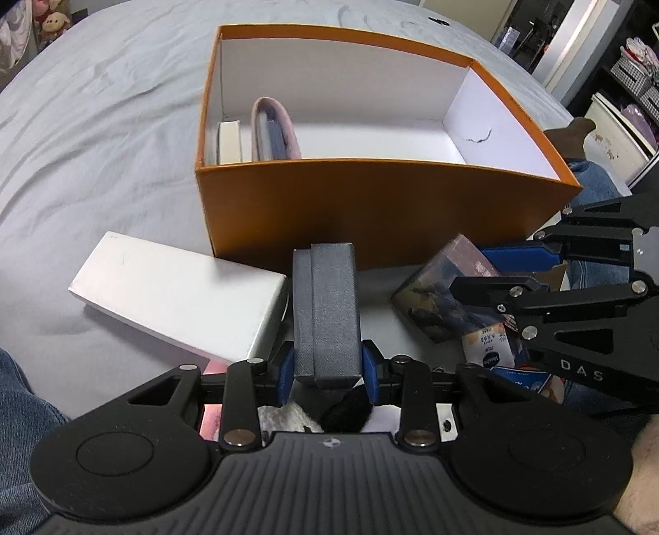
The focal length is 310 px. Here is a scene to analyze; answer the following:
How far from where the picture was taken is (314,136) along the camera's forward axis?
273mm

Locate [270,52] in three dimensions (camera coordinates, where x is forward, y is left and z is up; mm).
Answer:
(221, 60, 201)

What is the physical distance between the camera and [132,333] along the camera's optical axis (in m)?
0.151

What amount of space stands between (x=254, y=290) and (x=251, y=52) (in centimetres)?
21.8

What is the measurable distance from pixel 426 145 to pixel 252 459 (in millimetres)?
316

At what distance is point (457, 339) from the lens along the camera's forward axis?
19.7 cm

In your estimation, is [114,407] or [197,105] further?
[197,105]

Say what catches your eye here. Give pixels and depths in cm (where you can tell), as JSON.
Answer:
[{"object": "bed", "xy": [103, 123], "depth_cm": 22.1}, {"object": "white cabinet", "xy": [613, 144]}]

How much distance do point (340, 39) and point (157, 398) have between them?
30.2 centimetres

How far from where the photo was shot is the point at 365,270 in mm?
215

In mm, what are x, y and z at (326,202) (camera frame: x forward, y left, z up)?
(141, 5, 34)

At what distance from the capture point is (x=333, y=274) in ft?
0.467

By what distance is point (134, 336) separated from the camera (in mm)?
151

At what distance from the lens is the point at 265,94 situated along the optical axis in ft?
0.854

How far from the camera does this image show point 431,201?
15.5cm

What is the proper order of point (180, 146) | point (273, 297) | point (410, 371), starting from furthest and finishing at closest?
point (180, 146)
point (273, 297)
point (410, 371)

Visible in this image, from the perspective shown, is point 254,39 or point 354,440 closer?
point 354,440

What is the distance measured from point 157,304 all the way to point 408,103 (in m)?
0.314
